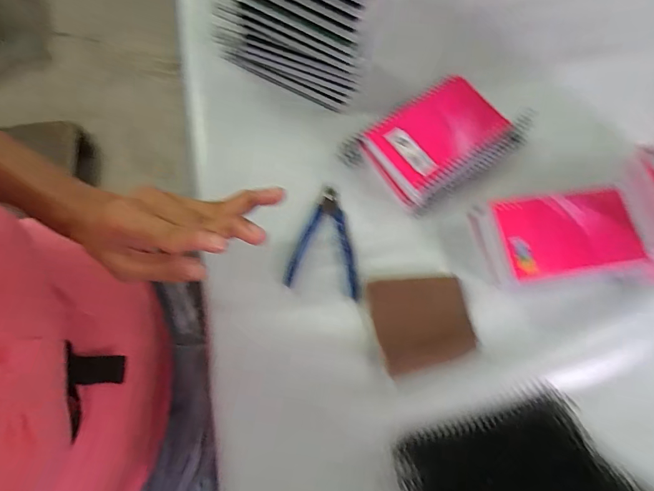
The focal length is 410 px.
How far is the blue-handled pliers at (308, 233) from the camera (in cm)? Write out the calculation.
Edge pixels: (326, 187), (357, 301)
True size parallel to the image plane ≈ 11.8 cm
Size in pixels = √((357 − 326)² + (301 − 187)²) = 118 px
Depth = focal length × true size ÷ size in pixels = 410 × 11.8 ÷ 118 = 41.0 cm
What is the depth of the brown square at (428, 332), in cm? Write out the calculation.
Edge pixels: (406, 278), (433, 366)
True size parallel to the image plane ≈ 8.6 cm
Size in pixels = √((433 − 406)² + (366 − 278)²) = 92 px
Depth = focal length × true size ÷ size in pixels = 410 × 8.6 ÷ 92 = 38.3 cm
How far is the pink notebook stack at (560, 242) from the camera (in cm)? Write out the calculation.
Edge pixels: (476, 246), (634, 224)
True size parallel to the image plane ≈ 15.5 cm
Size in pixels = √((634 − 476)² + (246 − 224)²) = 160 px
Depth = focal length × true size ÷ size in pixels = 410 × 15.5 ÷ 160 = 39.7 cm
